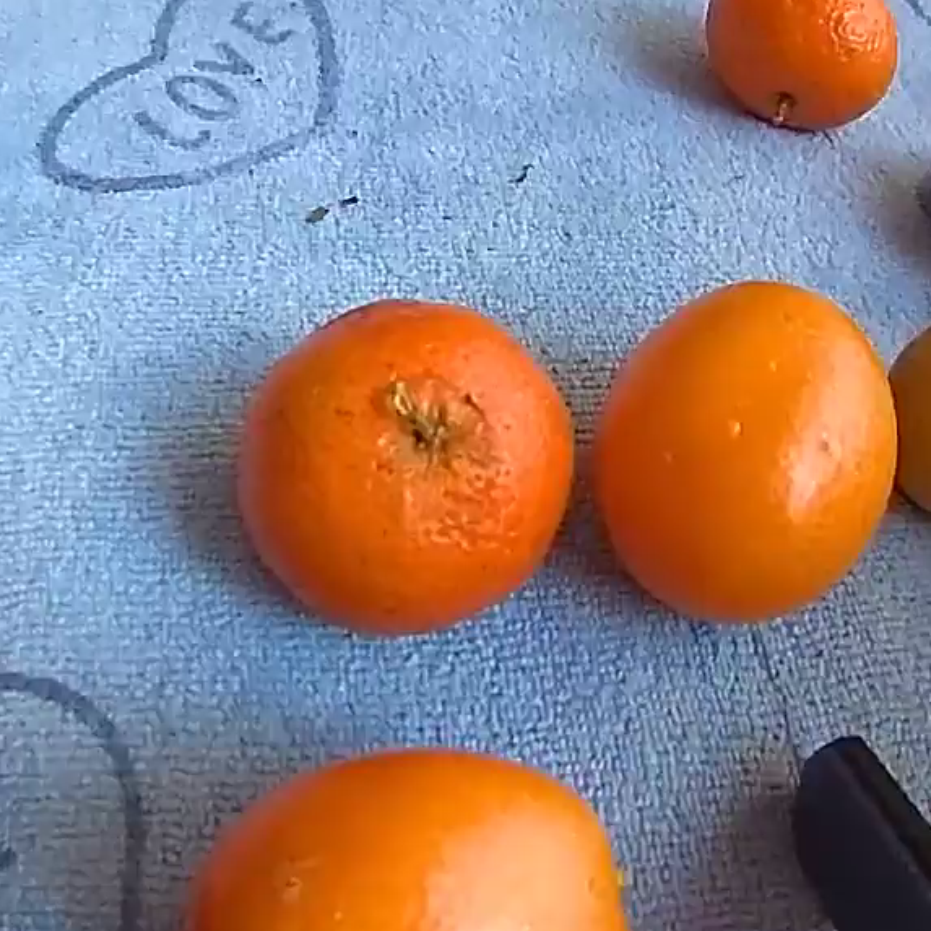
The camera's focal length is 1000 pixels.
If paper is unrolled rightward across the image from beyond both, which of the smaller orange at (805, 44) or the smooth orange at (407, 447) vanishes under it first? the smooth orange
To list the smooth orange at (407, 447) ahead of the smaller orange at (805, 44) when naming things across the image from one edge to the other, which edge, right or left, do you begin at? left
If a portrait-mode effect kept the foreground crisp and blurred the background, which of the smaller orange at (805, 44) or the smooth orange at (407, 447) would end up sharper? the smooth orange
If the arm drove the camera straight at either of the smooth orange at (407, 447) or the smaller orange at (805, 44) at the same speed, which would leave less time to stop before impact? the smooth orange
